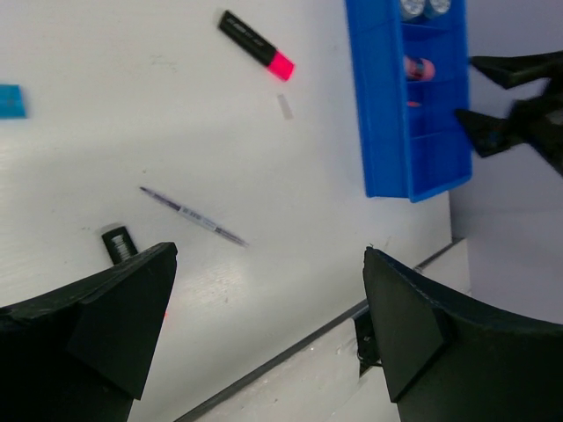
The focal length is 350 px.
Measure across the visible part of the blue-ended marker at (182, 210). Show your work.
Physical size: about 14.2 cm
Edge pixels: (141, 189), (247, 244)
Apparent size = sqrt((247 - 141)^2 + (244 - 189)^2) = 119 px
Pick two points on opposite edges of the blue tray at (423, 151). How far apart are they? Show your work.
Physical size: about 26.7 cm
Edge pixels: (406, 22), (416, 201)
Apparent size = sqrt((416 - 406)^2 + (201 - 22)^2) = 179 px
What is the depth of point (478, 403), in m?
0.065
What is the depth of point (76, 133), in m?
0.311
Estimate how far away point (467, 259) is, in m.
0.793
